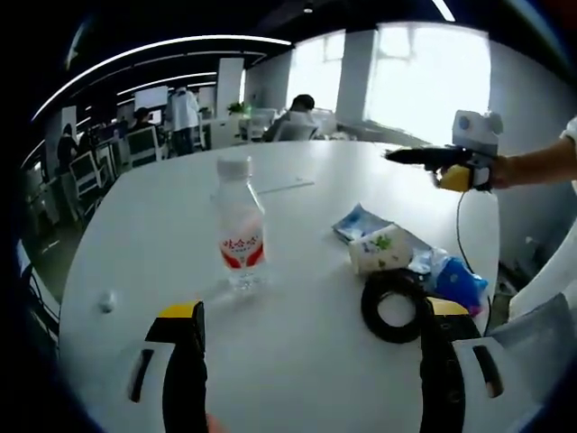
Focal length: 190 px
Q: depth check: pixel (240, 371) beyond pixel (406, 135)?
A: no
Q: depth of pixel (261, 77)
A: 430.3 cm or so.
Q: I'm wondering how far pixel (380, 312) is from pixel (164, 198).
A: I'd say 57.7 cm.
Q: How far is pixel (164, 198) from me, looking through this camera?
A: I'd say 42.8 cm.
